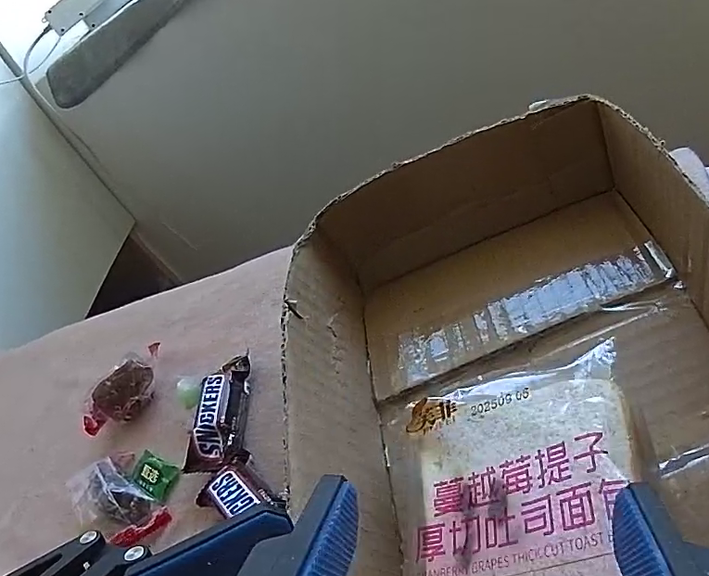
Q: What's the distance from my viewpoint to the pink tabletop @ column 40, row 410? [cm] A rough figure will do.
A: 47 cm.
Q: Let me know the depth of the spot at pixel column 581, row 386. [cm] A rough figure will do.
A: 17 cm.
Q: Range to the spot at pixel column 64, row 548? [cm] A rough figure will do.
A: 16 cm.
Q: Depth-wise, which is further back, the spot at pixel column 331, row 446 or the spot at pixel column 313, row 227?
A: The spot at pixel column 313, row 227.
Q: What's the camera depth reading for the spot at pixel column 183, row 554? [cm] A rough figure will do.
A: 14 cm.
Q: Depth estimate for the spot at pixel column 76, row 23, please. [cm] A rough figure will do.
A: 75 cm.
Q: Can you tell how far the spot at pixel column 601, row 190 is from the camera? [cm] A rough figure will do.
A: 29 cm.
